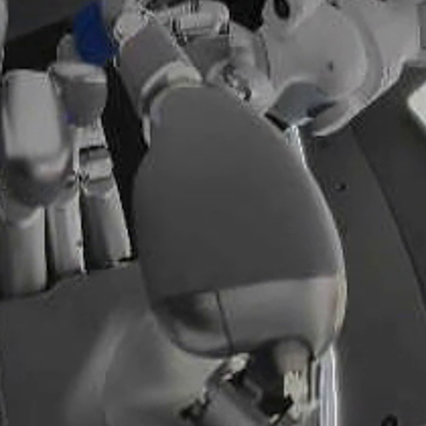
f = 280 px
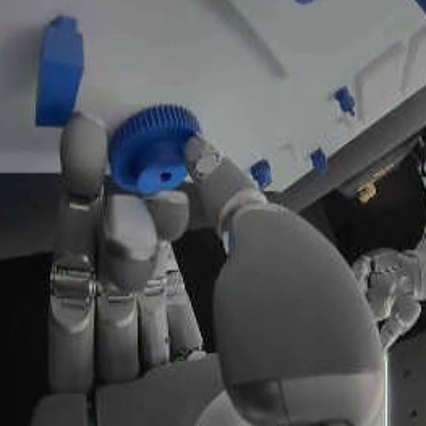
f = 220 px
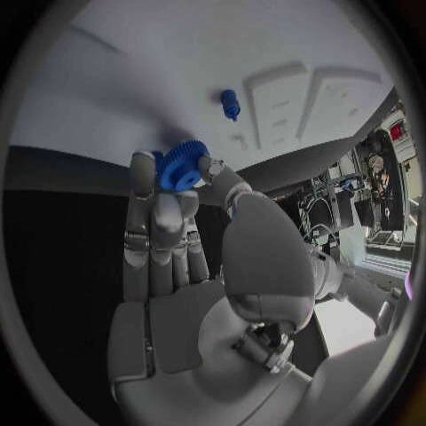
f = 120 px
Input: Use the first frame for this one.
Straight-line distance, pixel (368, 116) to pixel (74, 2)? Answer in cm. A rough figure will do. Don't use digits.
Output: two hundred fifty-two centimetres
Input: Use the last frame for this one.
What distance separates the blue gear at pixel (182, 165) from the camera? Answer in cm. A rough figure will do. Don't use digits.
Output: twelve centimetres
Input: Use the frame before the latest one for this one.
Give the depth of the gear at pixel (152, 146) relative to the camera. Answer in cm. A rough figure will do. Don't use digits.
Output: twelve centimetres
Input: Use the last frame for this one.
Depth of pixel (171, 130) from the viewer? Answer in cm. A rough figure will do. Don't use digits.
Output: eleven centimetres
